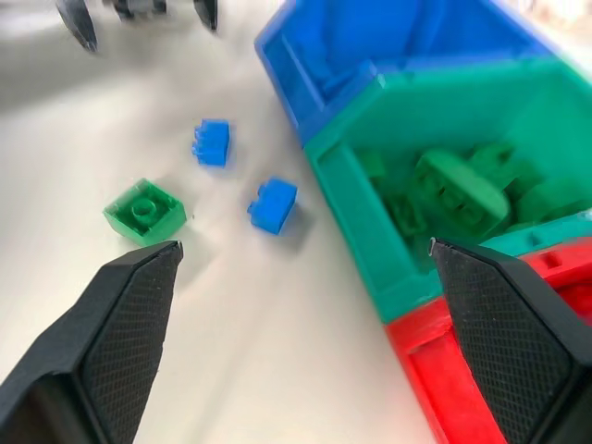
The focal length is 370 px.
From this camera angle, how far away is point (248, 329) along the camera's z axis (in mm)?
203

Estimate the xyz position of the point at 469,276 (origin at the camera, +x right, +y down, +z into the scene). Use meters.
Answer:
(0.042, 0.013, 0.085)

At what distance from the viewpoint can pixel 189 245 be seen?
22.9 centimetres

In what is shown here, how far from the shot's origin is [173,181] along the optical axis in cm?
25.7

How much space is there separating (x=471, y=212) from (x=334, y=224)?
0.282ft

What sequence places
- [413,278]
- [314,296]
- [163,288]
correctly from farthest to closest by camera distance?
1. [314,296]
2. [413,278]
3. [163,288]

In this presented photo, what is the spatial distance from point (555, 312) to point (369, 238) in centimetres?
13.2

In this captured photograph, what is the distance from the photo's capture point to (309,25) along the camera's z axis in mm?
283

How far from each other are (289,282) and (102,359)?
16.3 cm

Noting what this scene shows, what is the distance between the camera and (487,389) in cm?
7.7

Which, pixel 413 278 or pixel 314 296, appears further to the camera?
pixel 314 296

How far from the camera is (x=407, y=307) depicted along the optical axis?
0.546 ft

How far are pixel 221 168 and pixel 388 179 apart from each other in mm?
119

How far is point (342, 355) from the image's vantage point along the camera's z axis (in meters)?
0.20

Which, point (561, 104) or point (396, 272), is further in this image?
point (561, 104)

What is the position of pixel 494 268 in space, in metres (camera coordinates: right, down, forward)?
(0.043, 0.010, 0.076)

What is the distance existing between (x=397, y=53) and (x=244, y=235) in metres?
0.22

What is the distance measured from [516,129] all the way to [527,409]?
257 millimetres

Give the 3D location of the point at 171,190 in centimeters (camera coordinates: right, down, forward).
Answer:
(-8.3, -2.1, 25.3)

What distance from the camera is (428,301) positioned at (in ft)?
0.53

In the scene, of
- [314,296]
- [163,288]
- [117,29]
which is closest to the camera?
[163,288]

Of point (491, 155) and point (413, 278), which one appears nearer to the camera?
point (413, 278)

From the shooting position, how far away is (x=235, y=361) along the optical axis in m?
0.19
